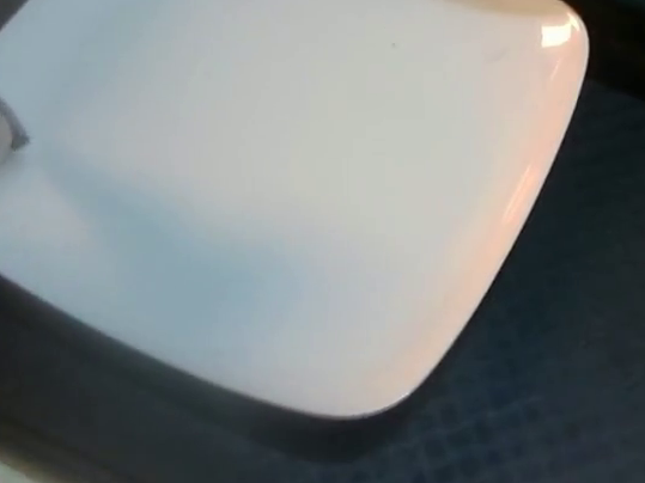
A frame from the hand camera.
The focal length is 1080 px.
The spot at pixel 286,4 is more remote from the camera than the spot at pixel 134,291 by 7 cm.
The spot at pixel 573,112 is more remote from the camera than the spot at pixel 389,365 by 8 cm.
The distance from the camera to the spot at pixel 170,141 is 48 cm.
The spot at pixel 481,120 lies at a distance from the spot at pixel 286,4 of about 11 cm.
